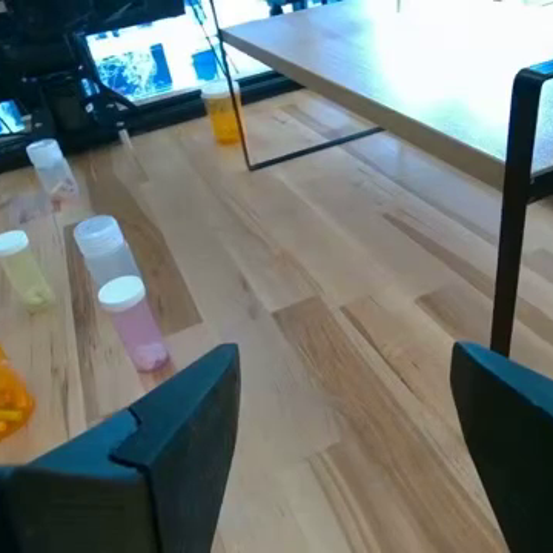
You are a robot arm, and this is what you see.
Along the tool axis, the yellowish bottle at (11, 243) sits beyond the tool tip by 25.4 cm.
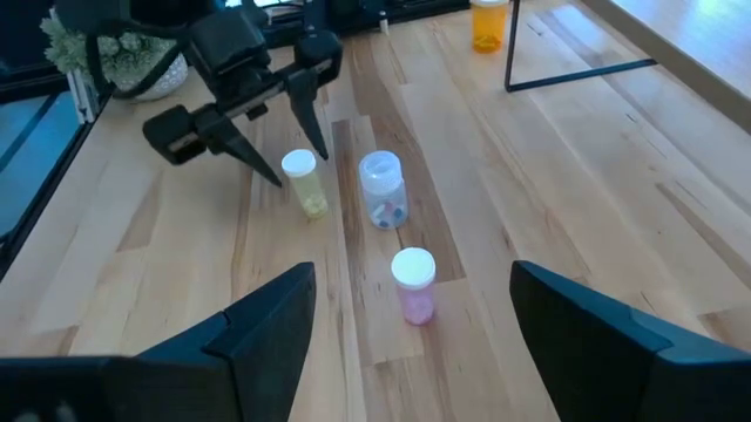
Along the tool axis, the pink bottle at (413, 264) sits beyond the tool tip by 10.8 cm.
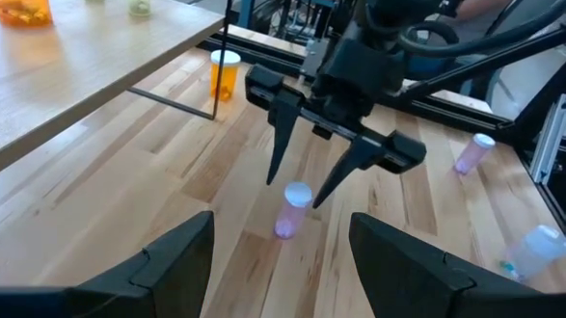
Along the tool axis, the wide orange bottle at (33, 16) sits beyond the tool tip by 18.8 cm.
